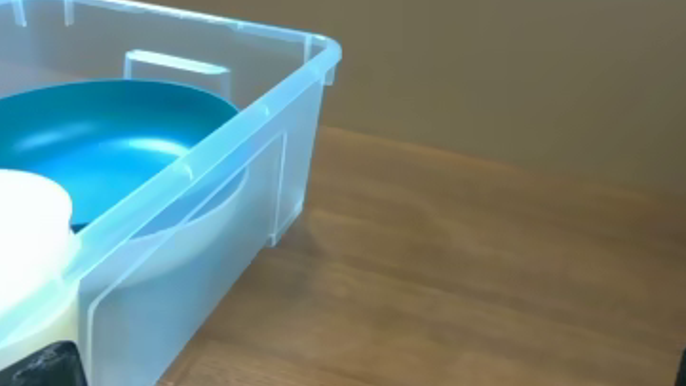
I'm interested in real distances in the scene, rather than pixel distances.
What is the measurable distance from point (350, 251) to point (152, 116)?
0.615 ft

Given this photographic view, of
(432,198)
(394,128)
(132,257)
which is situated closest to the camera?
(132,257)

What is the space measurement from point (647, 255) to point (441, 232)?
0.168m

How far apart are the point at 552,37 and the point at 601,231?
0.599 ft

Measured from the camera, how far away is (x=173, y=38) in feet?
1.633

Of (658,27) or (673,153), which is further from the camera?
(673,153)

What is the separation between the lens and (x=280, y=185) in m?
0.425

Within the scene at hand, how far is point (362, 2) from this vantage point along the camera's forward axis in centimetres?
58.9

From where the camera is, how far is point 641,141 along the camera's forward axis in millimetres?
569

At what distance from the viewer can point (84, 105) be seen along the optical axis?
0.483 meters

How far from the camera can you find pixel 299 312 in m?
0.395

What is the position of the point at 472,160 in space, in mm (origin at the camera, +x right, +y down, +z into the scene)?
(131, -33, 612)

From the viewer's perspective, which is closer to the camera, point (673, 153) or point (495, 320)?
point (495, 320)

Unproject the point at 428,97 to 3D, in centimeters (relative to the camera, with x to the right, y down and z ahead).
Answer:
(8.8, -9.6, 61.4)

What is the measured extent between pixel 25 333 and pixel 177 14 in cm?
35.0

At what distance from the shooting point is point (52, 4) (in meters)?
0.510

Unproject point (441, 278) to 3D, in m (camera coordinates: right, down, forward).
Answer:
(0.071, 0.060, 0.435)

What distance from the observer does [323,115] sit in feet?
2.160

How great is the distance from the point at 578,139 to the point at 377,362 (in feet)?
1.124

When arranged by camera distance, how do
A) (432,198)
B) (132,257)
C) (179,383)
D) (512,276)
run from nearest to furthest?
(132,257)
(179,383)
(512,276)
(432,198)

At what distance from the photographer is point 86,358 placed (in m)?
0.247

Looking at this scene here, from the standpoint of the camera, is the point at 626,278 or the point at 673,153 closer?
the point at 626,278

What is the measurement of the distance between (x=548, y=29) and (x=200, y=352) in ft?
1.330
